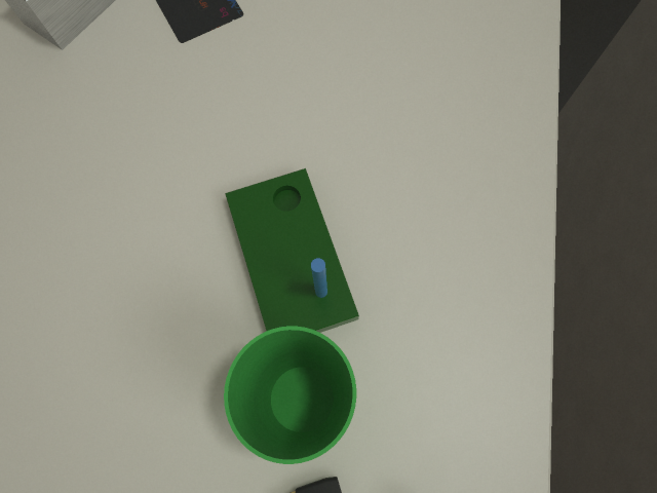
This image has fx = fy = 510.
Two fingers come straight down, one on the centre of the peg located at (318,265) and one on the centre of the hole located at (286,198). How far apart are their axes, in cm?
~7 cm
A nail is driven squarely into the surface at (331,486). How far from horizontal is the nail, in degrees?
~84°
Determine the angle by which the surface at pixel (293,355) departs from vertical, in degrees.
~10°
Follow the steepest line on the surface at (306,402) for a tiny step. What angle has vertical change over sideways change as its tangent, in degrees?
~0°
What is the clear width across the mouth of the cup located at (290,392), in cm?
~5 cm
